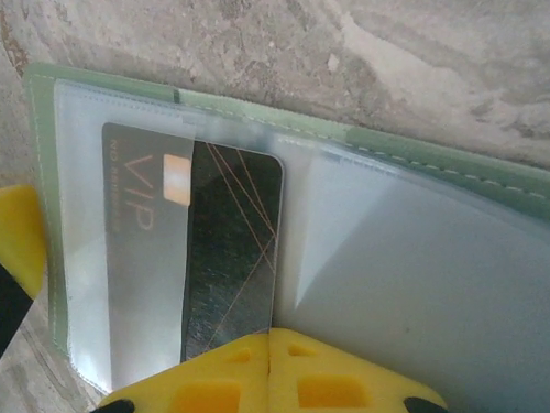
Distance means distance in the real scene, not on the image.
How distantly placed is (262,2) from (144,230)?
6.3 centimetres

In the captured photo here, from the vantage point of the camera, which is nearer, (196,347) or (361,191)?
(361,191)

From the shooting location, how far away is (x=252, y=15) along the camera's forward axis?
0.088 metres

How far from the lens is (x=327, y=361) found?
77 mm

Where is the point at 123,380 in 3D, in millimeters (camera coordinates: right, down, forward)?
(-47, 54, 133)

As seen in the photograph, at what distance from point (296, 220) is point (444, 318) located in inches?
1.26

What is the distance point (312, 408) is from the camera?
74mm

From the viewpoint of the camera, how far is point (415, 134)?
0.074 metres

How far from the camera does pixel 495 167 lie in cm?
6.7

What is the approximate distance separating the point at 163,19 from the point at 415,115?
0.067 meters

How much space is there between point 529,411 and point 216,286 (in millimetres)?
65

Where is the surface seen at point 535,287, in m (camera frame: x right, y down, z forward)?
(0.039, 0.012, 0.065)

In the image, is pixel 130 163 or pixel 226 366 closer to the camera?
pixel 226 366

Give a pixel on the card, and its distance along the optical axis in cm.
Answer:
[186, 245], 10.5 cm

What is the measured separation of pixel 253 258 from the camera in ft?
0.309

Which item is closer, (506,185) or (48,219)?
(506,185)

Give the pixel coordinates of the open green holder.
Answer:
[440, 173]

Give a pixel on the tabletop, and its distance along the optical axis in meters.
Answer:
(240, 2), 0.089 meters

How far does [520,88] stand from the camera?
2.49 inches

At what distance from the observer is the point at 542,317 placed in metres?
0.065
